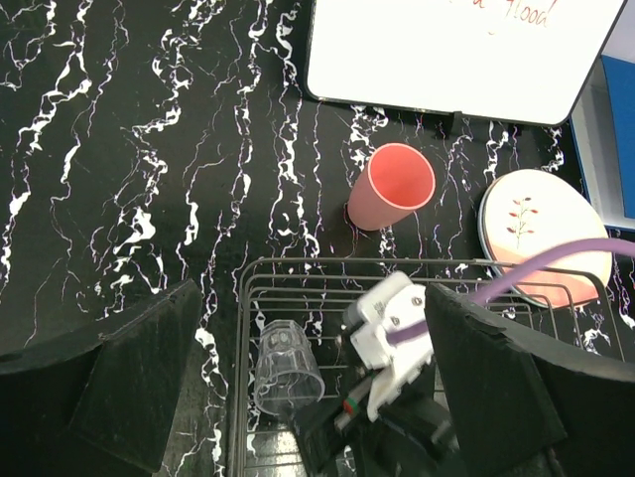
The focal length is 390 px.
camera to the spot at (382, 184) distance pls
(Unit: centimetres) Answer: About 48.0 cm
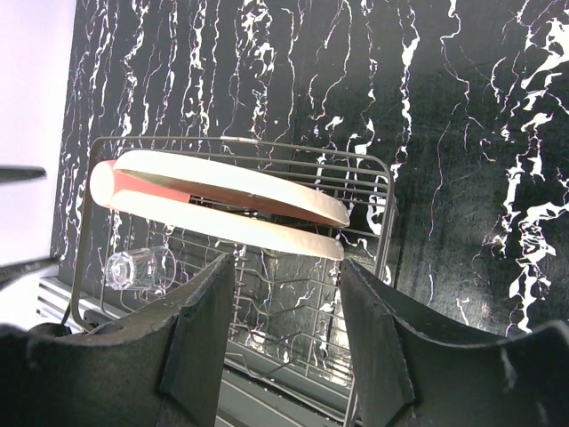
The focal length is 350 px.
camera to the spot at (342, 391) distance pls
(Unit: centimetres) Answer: About 37.6 cm
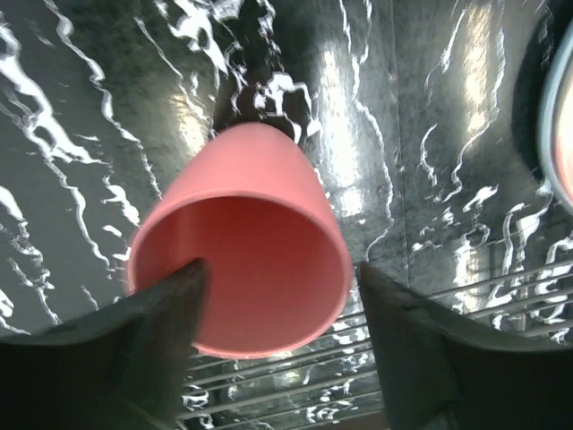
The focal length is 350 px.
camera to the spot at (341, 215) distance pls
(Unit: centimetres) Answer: About 23.3 cm
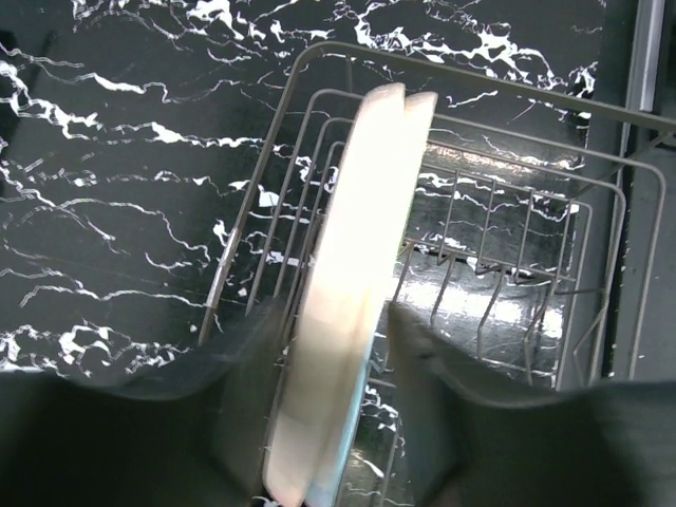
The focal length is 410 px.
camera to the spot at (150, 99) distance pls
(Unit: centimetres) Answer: About 36.1 cm
